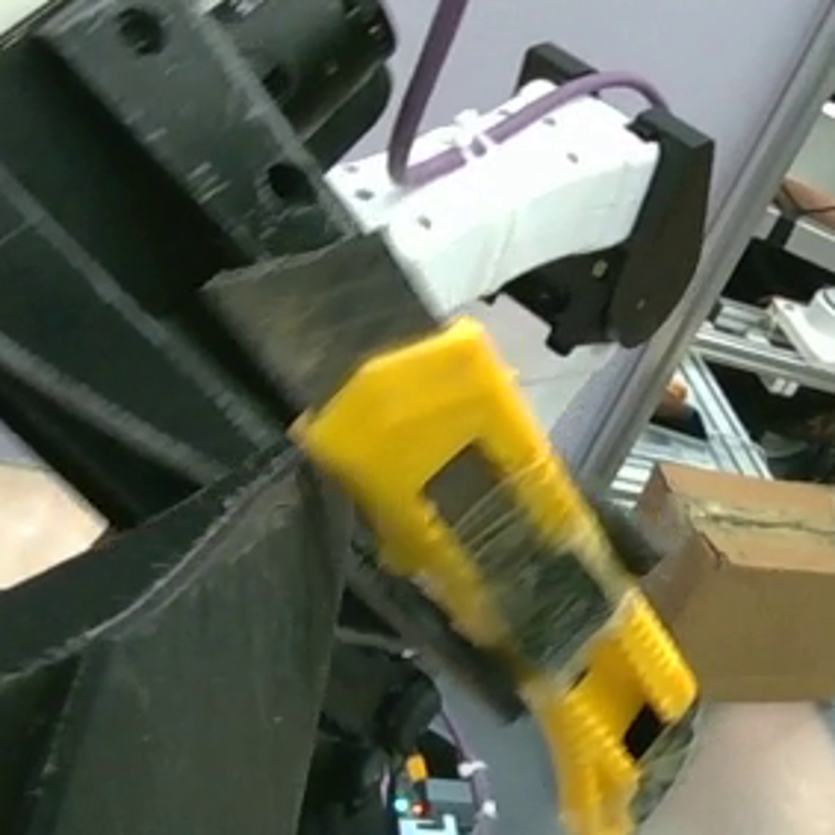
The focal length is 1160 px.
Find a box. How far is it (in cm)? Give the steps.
Pixel: (747, 588)
Opposite edges: (744, 478), (754, 699)
Span in pixels = sqrt((754 - 744)^2 + (699 - 478)^2) = 221 px
Actual span: about 17.6 cm
Depth = focal length * actual span / span in pixels = 1160 * 17.6 / 221 = 92.4 cm
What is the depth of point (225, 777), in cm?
9.7
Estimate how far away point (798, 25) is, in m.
0.876
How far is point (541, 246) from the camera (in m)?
0.445
